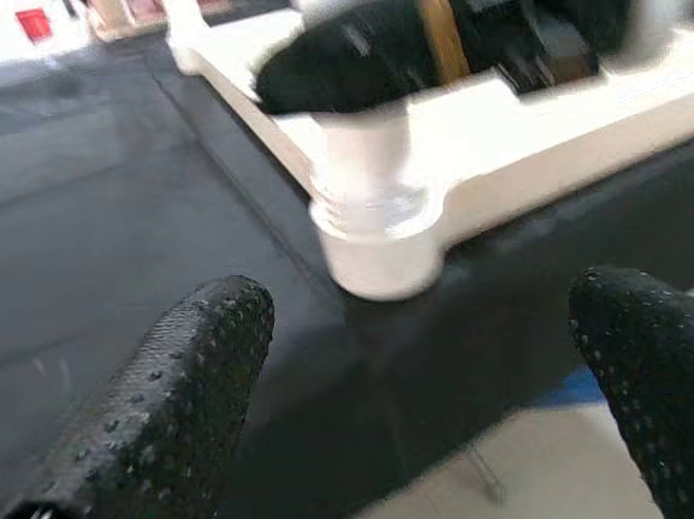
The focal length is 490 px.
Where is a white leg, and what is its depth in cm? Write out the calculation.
Position in the image: (188, 25)
Edges: (167, 18), (200, 10)
Span in the image = √((200 - 167)² + (18 - 10)²) = 34 px
Actual span ≈ 3.1 cm
Depth = focal length × actual span / span in the image = 490 × 3.1 / 34 = 44.7 cm
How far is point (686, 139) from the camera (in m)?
0.269
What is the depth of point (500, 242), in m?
0.224
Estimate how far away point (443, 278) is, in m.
0.212
